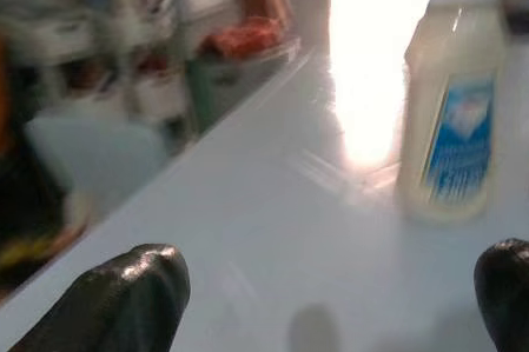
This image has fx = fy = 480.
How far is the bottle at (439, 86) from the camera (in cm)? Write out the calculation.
Physical size: about 4.2 cm
Opposite edges: (409, 83), (495, 93)
Size in the image = sqrt((495 - 409)^2 + (93 - 83)^2) = 87 px
Distance = focal length * physical size / size in the image = 480 * 4.2 / 87 = 23.2 cm
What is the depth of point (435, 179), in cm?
25.8
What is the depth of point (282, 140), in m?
0.45
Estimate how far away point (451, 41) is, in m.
0.23
